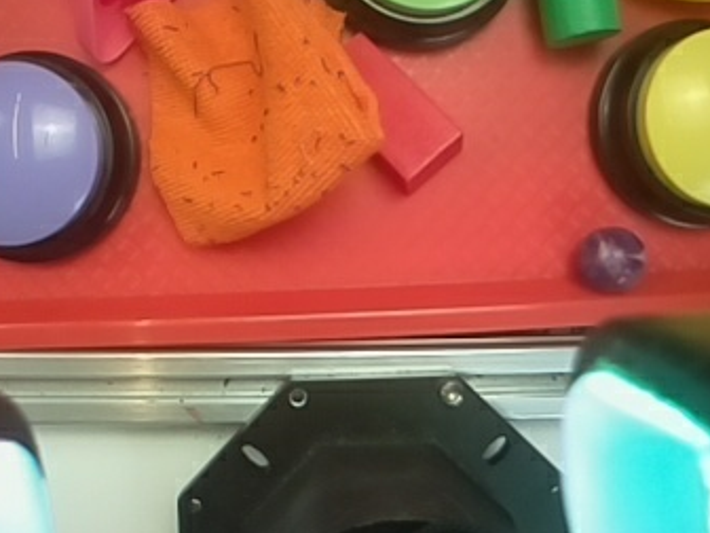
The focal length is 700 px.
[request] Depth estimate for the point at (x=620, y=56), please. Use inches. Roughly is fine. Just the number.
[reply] 11
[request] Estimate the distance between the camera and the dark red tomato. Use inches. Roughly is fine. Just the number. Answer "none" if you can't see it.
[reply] none
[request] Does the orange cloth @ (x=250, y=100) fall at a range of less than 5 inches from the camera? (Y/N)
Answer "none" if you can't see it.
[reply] N
